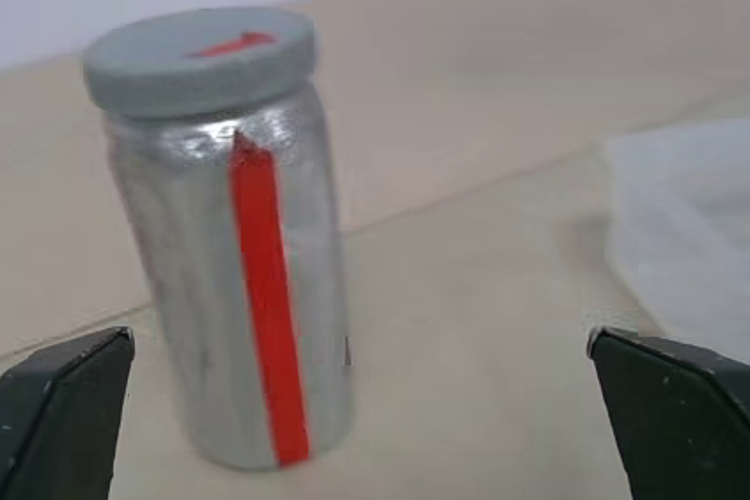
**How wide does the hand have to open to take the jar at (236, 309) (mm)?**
49

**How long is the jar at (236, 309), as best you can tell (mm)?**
123

